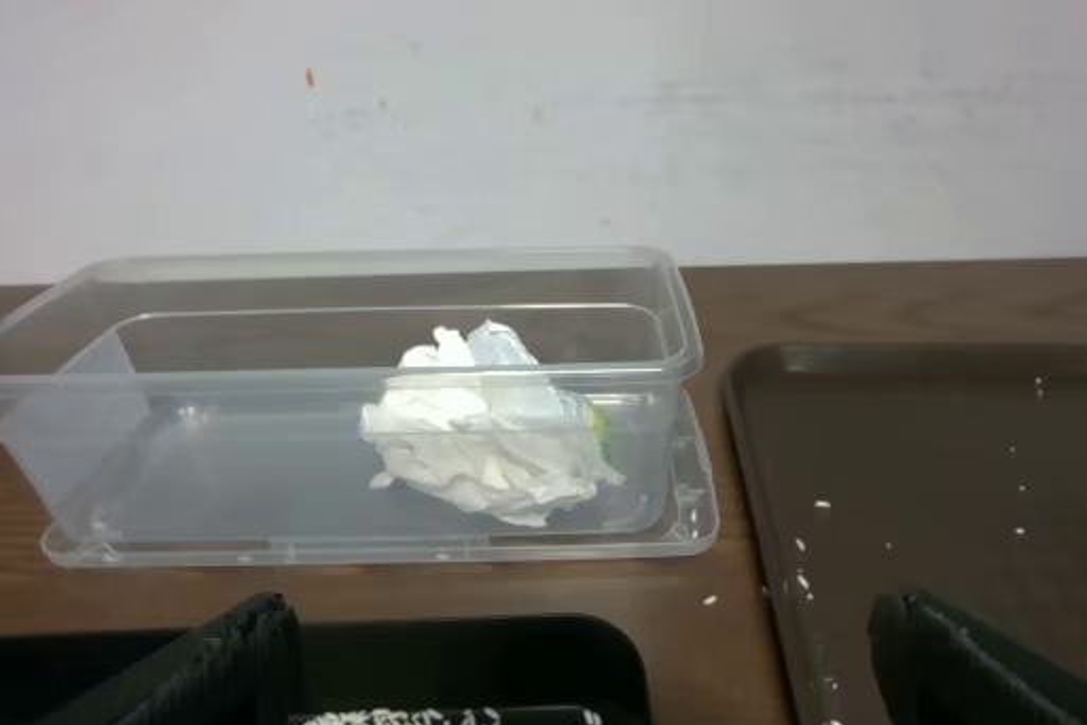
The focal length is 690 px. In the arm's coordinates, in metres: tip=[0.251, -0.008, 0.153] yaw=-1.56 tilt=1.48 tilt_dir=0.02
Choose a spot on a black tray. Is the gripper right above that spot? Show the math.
Black tray: at (1030, 473)
Where the gripper would land: below the image
Gap right in the image ~ 0.238 m
Gap up in the image ~ 0.222 m
Image right, in the arm's axes = (cos(yaw), sin(yaw)) = (cos(-1.56), sin(-1.56)) = (0.011, -1.000)
Image up, in the arm's axes = (-sin(yaw), cos(yaw)) = (1.000, 0.011)
Move = gap right * image right + gap up * image up = 0.238 * (0.011, -1.000) + 0.222 * (1.000, 0.011) = (0.225, -0.236) m
Target = tip + move = (0.251, -0.008) + (0.225, -0.236) = (0.476, -0.244) m
Distance to move = sqrt(0.225**2 + (-0.236)**2) = 0.326 m
Lined up (within 0.02 m)? 0.326 >= 0.02, so no
